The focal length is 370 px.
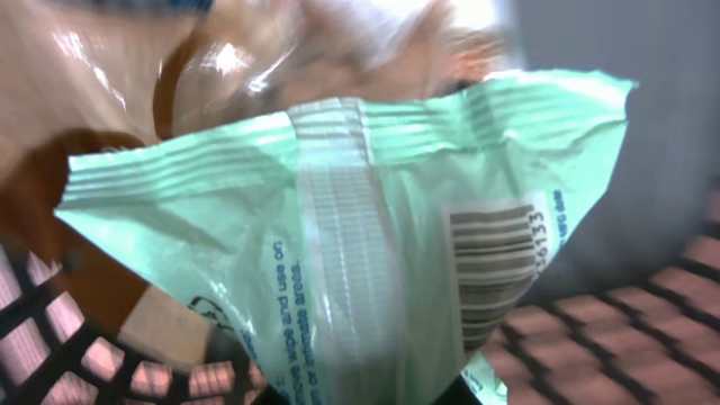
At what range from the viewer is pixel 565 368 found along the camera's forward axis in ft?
0.588

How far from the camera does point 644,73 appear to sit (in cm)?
20.8

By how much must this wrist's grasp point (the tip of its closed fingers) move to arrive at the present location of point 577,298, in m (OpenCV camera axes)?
(0.135, 0.025, 0.130)

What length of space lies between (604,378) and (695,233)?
12.3 cm

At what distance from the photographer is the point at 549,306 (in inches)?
8.67

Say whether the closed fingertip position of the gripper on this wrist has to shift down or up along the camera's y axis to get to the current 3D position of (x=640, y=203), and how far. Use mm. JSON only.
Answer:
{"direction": "up", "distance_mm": 34}

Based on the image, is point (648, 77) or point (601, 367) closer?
point (601, 367)

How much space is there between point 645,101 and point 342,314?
0.236 meters

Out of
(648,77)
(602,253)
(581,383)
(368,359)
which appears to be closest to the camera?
(368,359)

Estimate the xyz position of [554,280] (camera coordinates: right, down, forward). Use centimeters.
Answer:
(12.2, 4.9, 23.1)

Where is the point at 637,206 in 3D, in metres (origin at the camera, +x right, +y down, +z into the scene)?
(0.173, 0.002, 0.228)

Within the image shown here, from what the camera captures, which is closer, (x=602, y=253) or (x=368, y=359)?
(x=368, y=359)

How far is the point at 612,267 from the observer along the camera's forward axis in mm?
233

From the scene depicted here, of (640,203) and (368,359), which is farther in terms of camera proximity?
(640,203)

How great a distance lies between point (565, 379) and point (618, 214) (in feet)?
0.377

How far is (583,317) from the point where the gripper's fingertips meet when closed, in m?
0.175

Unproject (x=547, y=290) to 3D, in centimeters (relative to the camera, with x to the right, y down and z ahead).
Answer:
(11.7, 5.5, 23.0)

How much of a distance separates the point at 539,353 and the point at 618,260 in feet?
0.312

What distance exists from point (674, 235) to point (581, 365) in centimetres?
11.9

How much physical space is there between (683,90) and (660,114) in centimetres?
1.6

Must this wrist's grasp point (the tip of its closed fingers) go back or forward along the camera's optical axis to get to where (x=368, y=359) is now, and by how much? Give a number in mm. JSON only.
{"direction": "back", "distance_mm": 26}

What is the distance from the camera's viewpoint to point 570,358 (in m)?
0.185

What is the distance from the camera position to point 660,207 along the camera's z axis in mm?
228

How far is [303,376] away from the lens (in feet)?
0.217

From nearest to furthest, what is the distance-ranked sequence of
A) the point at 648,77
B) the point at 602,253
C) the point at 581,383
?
the point at 581,383, the point at 648,77, the point at 602,253

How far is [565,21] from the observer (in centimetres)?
19.8

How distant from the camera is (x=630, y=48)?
205 millimetres
